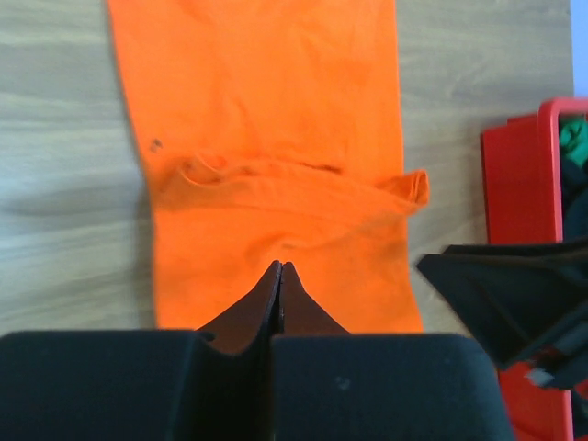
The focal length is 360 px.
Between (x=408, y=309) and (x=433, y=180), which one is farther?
(x=433, y=180)

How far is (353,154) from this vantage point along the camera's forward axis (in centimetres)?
28.9

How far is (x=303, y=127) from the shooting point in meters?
0.257

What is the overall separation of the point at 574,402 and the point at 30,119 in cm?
61.6

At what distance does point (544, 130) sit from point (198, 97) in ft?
1.023

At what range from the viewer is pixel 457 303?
22.0 centimetres

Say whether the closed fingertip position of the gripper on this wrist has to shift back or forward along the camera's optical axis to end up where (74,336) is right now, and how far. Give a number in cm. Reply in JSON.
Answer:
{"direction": "back", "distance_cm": 11.5}

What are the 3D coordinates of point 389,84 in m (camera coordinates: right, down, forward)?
(0.080, -0.122, 0.310)

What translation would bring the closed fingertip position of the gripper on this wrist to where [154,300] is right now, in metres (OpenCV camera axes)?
(-0.074, 0.025, 0.055)

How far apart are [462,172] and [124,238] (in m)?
0.334

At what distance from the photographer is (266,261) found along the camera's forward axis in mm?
236

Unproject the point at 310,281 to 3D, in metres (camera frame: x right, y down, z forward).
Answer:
(0.011, 0.042, 0.267)

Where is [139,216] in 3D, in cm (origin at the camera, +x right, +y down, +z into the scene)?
(-9.3, -0.5, 21.1)

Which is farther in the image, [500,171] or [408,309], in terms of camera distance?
[500,171]

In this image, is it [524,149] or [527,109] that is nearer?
[524,149]

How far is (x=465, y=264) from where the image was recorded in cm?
21.4

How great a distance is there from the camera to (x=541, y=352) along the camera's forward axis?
19.2 cm

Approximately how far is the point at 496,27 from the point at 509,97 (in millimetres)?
82

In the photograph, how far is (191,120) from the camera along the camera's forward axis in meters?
0.219

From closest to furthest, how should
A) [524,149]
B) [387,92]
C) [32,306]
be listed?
[32,306]
[387,92]
[524,149]

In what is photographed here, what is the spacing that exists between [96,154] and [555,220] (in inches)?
15.08

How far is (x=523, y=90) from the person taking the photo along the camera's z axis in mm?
448

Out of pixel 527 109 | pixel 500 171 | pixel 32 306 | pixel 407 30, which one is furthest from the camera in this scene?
pixel 527 109

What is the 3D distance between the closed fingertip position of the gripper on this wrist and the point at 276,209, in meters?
0.097

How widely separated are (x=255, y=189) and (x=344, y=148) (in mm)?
93

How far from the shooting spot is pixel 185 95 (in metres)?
0.218

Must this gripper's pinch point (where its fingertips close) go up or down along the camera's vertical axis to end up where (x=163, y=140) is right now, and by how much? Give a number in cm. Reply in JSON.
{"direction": "up", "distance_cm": 6.8}
